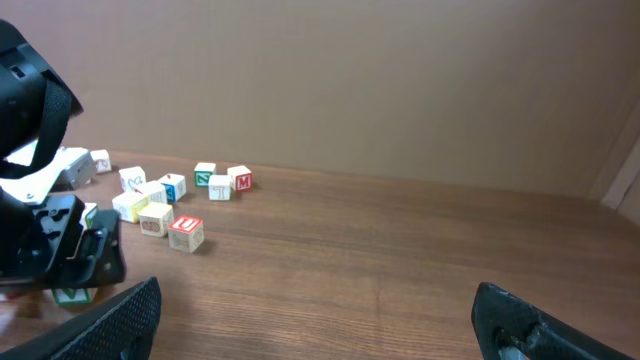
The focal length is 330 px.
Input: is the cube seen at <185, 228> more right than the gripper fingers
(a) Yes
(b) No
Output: b
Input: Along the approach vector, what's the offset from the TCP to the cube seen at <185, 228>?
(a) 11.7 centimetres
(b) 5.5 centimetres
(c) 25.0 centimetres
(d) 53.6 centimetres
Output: c
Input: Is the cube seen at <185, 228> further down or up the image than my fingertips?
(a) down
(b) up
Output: b
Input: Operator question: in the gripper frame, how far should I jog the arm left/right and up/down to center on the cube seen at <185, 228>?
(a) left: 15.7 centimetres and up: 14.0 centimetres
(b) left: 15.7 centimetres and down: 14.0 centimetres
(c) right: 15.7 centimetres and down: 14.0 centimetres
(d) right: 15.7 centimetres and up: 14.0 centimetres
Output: b
